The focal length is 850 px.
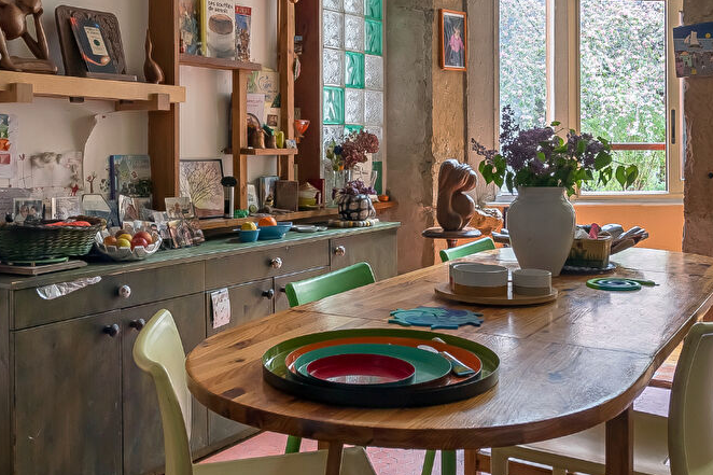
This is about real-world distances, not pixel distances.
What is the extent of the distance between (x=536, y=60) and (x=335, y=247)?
86.3 inches

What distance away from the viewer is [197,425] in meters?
3.39

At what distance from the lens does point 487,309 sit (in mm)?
2147

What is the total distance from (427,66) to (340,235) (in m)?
1.45

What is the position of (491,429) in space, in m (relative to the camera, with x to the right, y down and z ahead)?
(0.20, 0.28, 1.29)

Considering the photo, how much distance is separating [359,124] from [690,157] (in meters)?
1.78

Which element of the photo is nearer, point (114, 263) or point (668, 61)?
point (114, 263)

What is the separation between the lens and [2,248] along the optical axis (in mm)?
2817

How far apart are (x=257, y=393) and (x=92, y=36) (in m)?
2.29

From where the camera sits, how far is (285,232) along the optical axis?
3862 millimetres

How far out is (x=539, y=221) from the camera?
2.49 metres

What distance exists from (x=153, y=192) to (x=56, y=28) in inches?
32.6

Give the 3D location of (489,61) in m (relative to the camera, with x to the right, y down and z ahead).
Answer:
(0.82, -1.10, 5.21)

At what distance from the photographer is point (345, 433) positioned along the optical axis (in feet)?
4.27

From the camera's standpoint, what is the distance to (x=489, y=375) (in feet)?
4.93

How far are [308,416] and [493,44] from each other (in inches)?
166

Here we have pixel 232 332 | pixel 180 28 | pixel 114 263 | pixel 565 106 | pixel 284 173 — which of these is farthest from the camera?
pixel 565 106

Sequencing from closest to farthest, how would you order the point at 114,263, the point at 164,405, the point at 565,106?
the point at 164,405 → the point at 114,263 → the point at 565,106

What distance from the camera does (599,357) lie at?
5.56 feet

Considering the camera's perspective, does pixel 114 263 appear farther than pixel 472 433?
Yes

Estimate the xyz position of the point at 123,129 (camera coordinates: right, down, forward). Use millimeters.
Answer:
(-1003, -469, 3577)

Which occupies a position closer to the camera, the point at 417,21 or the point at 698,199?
the point at 698,199

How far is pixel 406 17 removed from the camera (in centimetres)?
494
